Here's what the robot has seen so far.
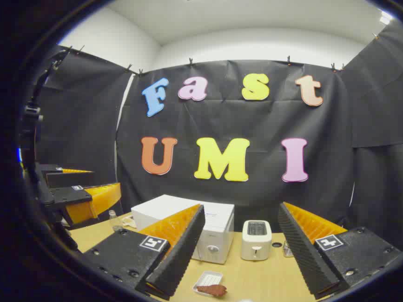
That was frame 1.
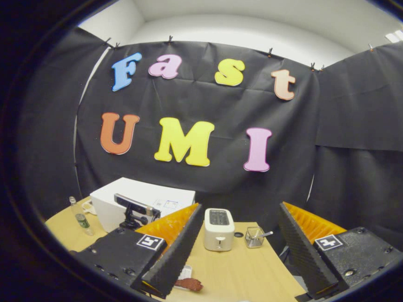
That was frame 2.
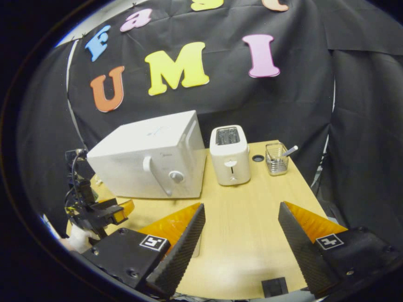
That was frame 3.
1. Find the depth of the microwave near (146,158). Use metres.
About 0.403 m
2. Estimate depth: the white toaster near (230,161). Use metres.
About 0.463 m
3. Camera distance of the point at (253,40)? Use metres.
About 0.539 m
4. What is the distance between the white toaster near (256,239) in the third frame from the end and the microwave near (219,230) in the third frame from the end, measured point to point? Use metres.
About 0.173 m
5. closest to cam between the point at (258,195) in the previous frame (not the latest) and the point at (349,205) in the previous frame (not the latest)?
The point at (349,205) in the previous frame (not the latest)
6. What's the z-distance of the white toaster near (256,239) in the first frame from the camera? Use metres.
About 0.462 m
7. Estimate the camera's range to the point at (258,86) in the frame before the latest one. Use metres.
About 0.885 m
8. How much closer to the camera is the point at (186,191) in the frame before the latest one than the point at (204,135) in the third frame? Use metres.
0.182 m
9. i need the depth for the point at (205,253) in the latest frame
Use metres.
About 0.310 m
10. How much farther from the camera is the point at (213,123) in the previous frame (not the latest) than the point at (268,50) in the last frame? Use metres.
0.371 m
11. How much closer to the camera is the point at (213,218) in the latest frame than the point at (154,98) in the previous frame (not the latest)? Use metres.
0.496 m
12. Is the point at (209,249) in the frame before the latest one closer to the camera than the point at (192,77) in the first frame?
Yes
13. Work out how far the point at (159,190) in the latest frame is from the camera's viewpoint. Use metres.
About 0.498 m
